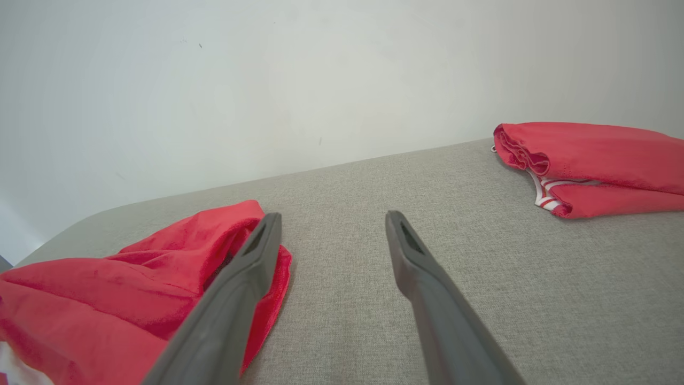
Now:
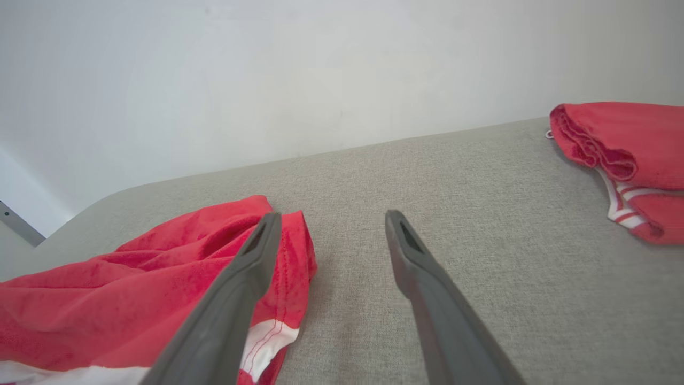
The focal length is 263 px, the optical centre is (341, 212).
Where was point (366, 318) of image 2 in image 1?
[351, 286]
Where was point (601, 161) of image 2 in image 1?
[529, 164]
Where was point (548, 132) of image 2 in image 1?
[493, 147]
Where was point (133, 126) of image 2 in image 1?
[120, 149]
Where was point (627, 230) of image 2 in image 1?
[549, 211]
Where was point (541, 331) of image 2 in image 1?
[485, 283]
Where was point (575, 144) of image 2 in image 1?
[511, 154]
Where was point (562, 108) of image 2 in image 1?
[501, 127]
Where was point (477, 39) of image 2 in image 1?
[435, 76]
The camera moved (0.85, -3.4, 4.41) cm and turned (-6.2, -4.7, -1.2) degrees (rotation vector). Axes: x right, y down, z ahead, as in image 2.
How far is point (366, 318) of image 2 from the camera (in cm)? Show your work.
Same point in image 1: (351, 286)
Lens distortion: small
Without the rotation = (351, 286) rotated by (6.2, 4.7, 1.2) degrees = (371, 257)
Shift in y = 257 - 318 = -61 px
Pixels from centre = 257 - 212 = 45 px
Depth = (focal length * move down - pixels from centre * move ahead) / shift = (263 * (-3.4) - 45 * 4.41) / (-61) = (-894.2 - 198.45) / (-61) = -1092.65 / (-61) = 17.9 cm
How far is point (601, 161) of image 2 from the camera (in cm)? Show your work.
Same point in image 1: (529, 164)
Lens distortion: too large to triangulate
Depth: about 20.8 cm
